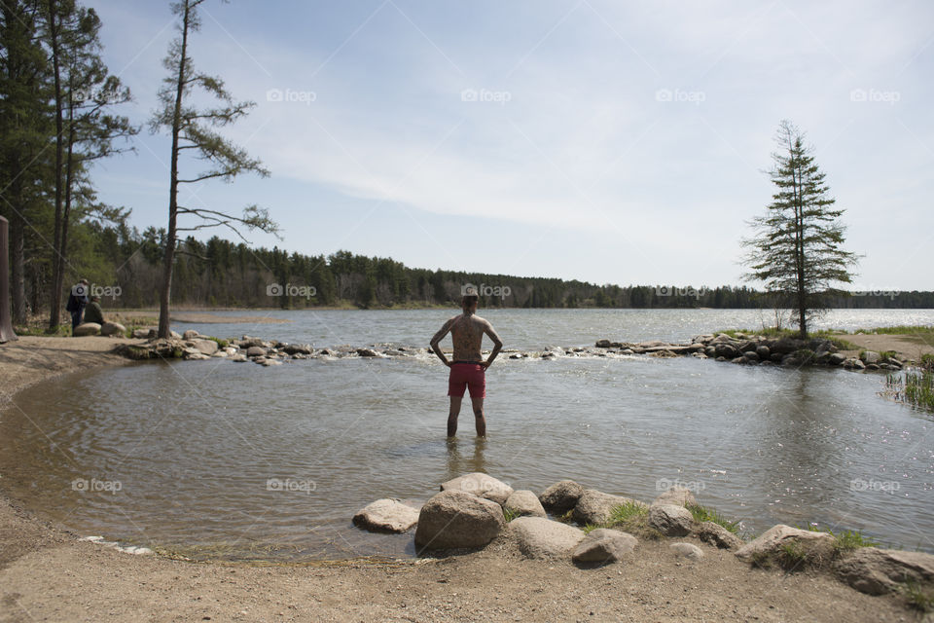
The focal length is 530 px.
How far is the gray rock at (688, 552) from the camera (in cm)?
447.7
